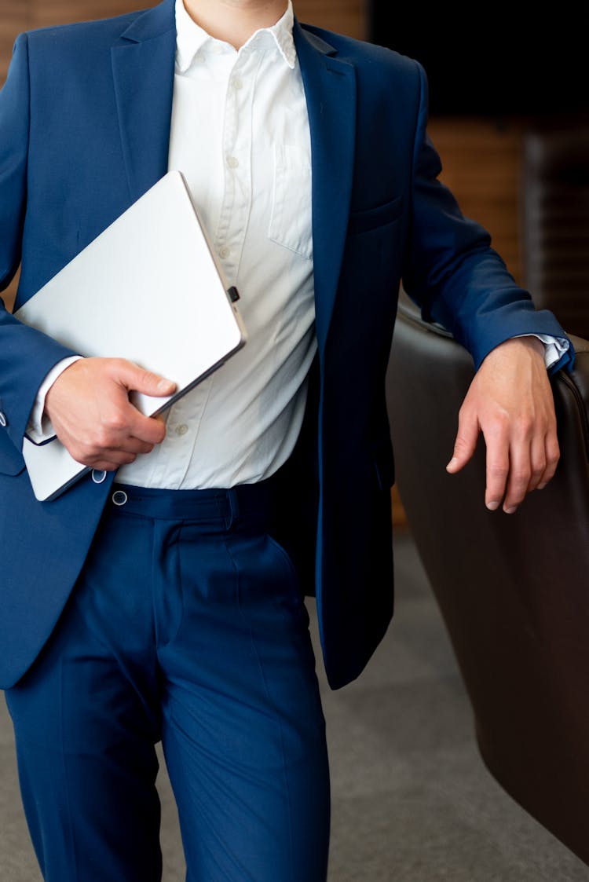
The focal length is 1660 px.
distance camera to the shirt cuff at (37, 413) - 1.77 m
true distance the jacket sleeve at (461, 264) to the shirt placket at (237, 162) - 0.34 m
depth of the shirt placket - 1.83 m
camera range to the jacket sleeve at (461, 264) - 2.02 m
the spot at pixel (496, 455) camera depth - 1.82 m
